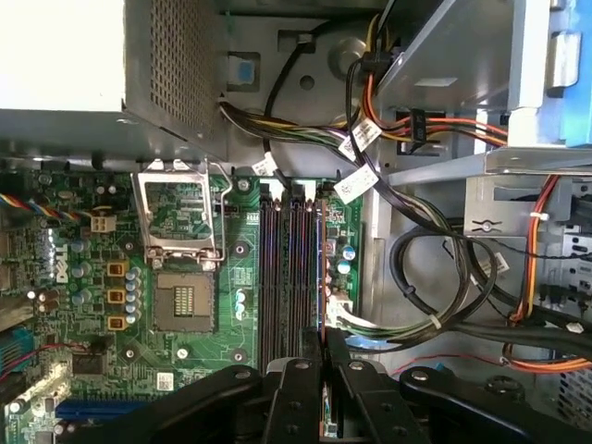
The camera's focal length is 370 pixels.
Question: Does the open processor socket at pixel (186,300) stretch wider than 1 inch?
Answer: Yes

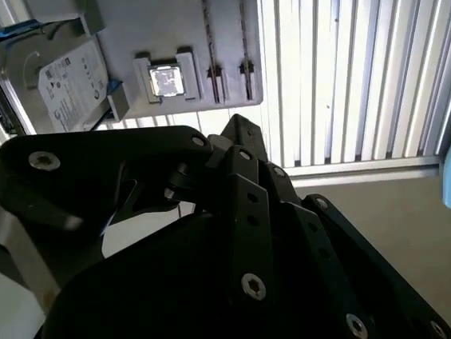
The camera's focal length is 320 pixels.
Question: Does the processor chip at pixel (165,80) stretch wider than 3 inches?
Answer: No

